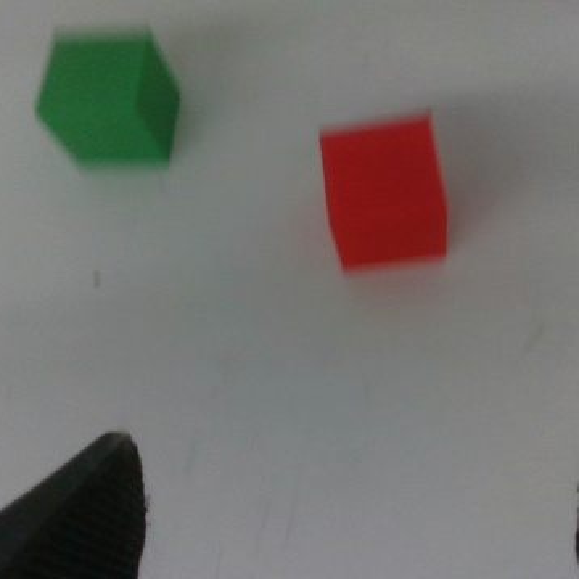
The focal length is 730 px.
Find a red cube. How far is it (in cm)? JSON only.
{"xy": [383, 193], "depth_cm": 29.8}
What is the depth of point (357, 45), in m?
0.399
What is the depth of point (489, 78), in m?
0.377
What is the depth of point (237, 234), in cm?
36.2
